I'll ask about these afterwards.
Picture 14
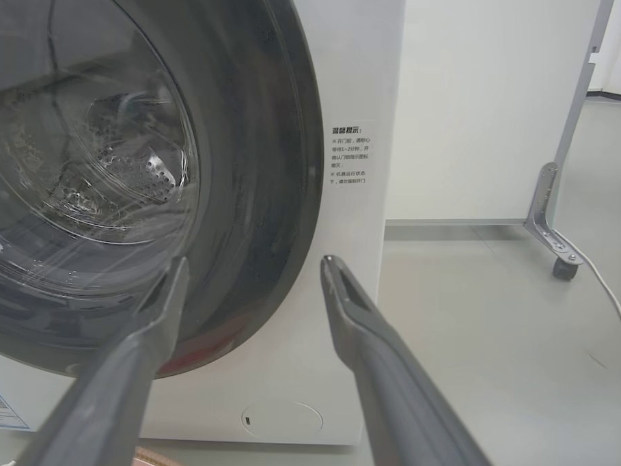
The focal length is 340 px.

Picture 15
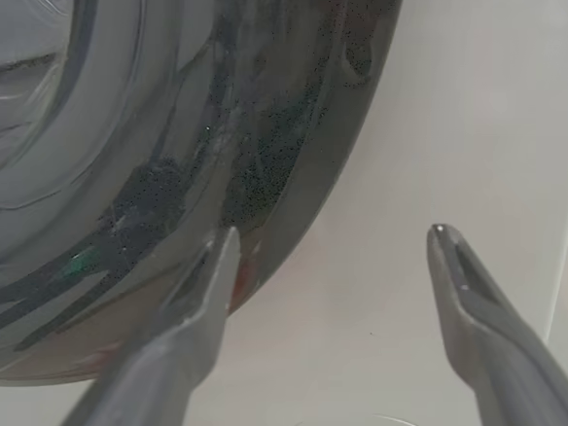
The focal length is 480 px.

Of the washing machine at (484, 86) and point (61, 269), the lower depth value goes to the washing machine at (484, 86).
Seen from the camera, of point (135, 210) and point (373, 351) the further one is point (373, 351).
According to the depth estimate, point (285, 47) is 6.1 inches from the camera.
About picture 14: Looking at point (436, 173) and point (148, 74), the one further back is point (436, 173).
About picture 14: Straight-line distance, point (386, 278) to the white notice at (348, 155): 25.5 inches.
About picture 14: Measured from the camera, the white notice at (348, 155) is 11.1 inches away.
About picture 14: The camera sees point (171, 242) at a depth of 12.7 inches.
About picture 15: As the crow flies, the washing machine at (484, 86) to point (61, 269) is 7.7 inches.
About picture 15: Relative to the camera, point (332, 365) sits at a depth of 11.3 inches.
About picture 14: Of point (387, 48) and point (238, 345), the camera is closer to point (387, 48).
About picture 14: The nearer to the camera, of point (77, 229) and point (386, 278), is point (77, 229).
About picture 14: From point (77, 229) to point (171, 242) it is 5.0 inches.
